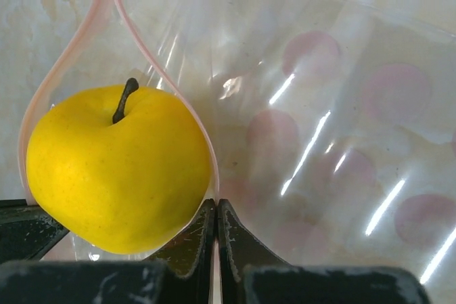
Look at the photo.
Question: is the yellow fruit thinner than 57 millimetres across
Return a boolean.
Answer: false

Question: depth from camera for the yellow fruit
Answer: 104 millimetres

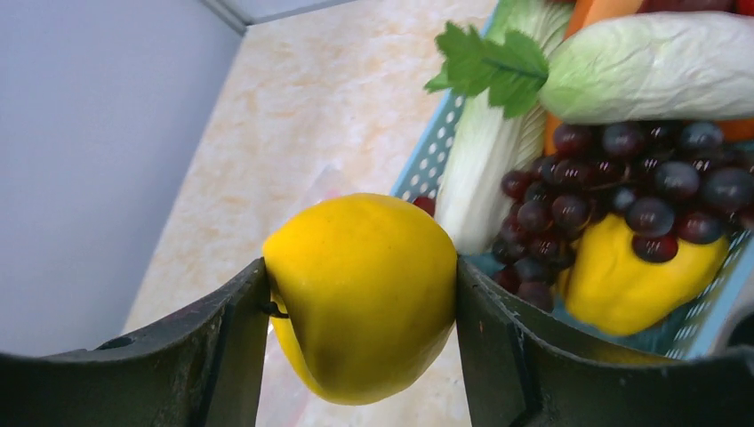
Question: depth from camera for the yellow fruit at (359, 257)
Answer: 119 millimetres

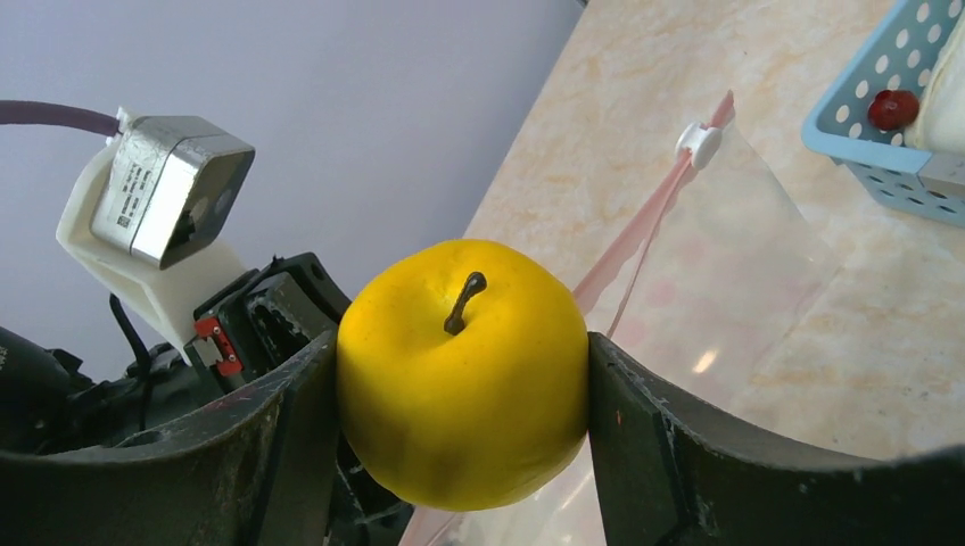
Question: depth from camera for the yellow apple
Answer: 116 millimetres

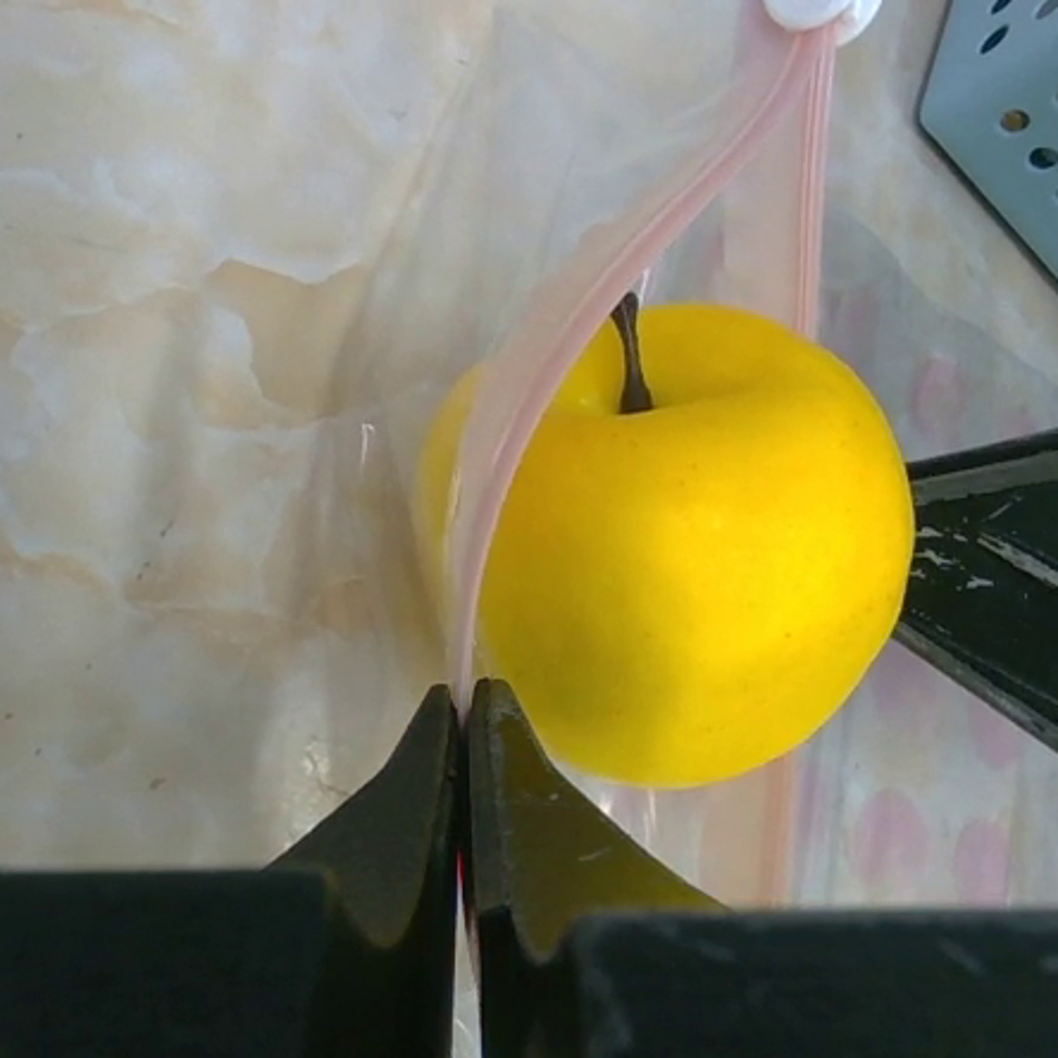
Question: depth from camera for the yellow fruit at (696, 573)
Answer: 140 millimetres

